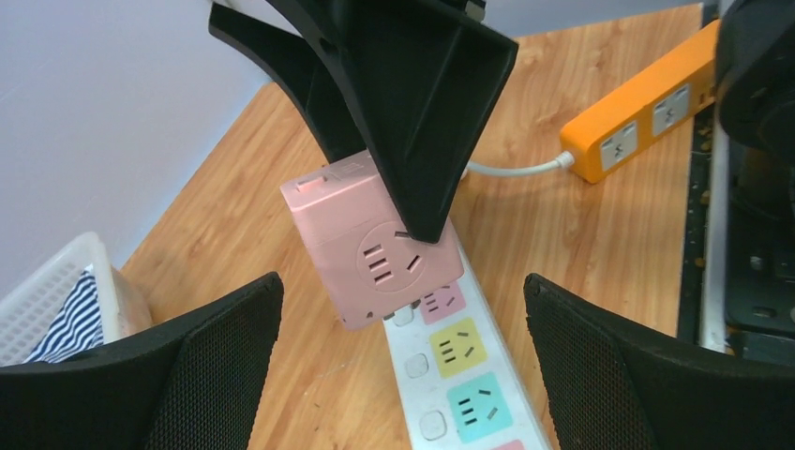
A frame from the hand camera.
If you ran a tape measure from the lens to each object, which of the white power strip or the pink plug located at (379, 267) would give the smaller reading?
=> the pink plug
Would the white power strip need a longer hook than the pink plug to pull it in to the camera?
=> yes
